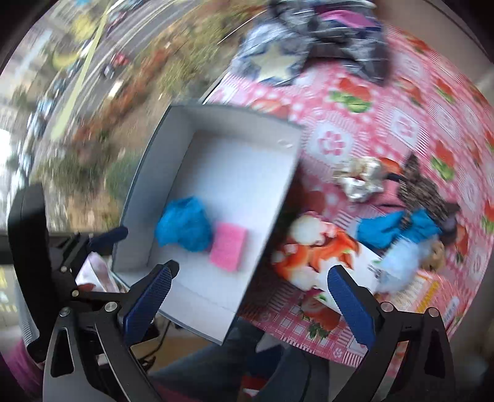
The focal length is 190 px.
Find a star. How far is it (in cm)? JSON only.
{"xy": [273, 63], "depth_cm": 29.5}
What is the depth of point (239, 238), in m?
0.28
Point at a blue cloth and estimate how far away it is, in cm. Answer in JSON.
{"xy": [184, 224], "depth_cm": 26.5}
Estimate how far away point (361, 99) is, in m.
0.27
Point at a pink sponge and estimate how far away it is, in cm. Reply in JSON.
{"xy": [228, 236], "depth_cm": 28.4}
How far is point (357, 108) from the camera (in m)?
0.27
